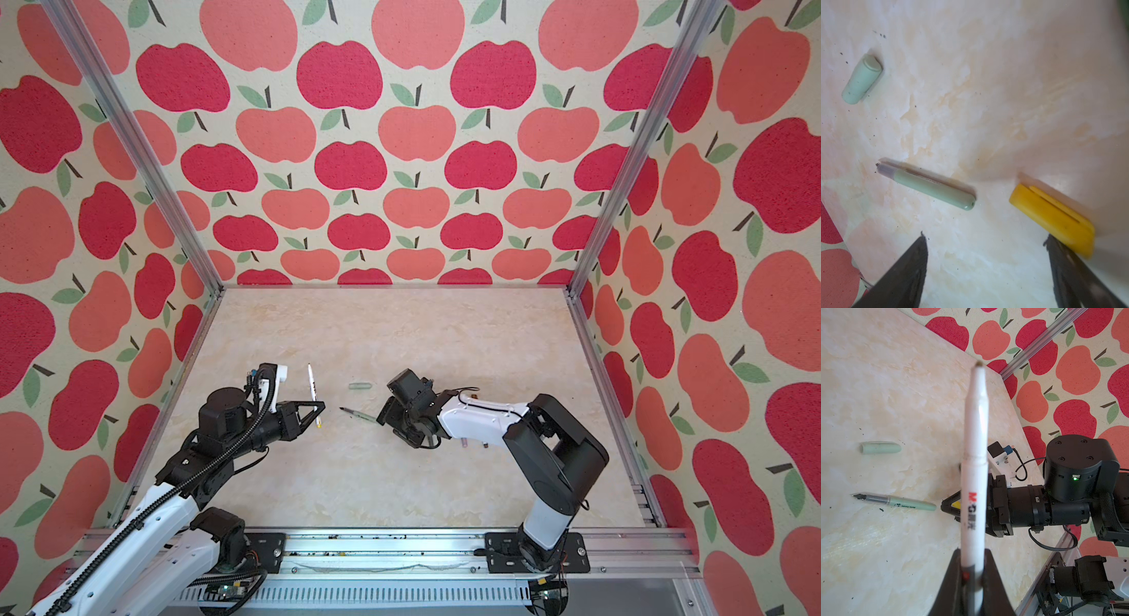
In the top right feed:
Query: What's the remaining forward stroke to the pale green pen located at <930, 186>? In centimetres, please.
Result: 4.1 centimetres from the fingertips.
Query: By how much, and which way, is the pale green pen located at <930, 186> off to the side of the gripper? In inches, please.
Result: My estimate is 1.6 inches left.
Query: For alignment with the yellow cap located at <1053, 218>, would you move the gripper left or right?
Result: Pretty sure it's right.
